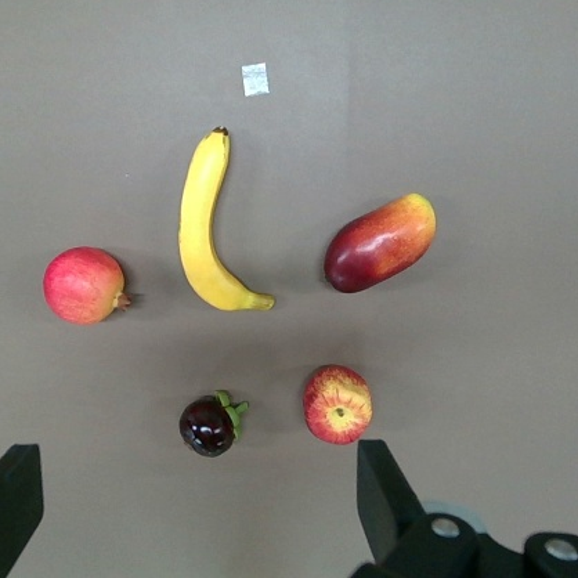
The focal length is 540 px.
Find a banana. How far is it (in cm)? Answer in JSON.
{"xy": [212, 281], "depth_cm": 54.0}
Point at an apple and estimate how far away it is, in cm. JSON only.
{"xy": [338, 411], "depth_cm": 52.2}
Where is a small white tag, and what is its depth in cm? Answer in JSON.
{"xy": [255, 80], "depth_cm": 53.1}
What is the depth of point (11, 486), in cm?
13.1
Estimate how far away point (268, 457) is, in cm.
60.4
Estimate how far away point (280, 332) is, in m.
0.578
